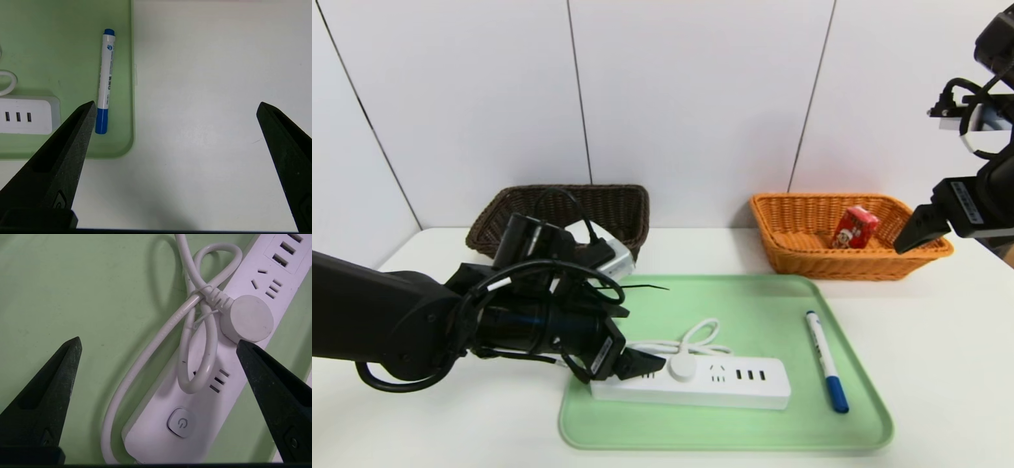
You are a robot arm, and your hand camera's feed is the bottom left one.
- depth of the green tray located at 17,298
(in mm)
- About 157 millimeters.
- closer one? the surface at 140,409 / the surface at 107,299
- The surface at 140,409.
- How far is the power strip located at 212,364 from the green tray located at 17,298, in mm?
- About 152 millimeters.
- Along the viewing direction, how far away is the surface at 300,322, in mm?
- About 198 millimeters.
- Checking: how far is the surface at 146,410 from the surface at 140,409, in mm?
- About 7 millimeters.
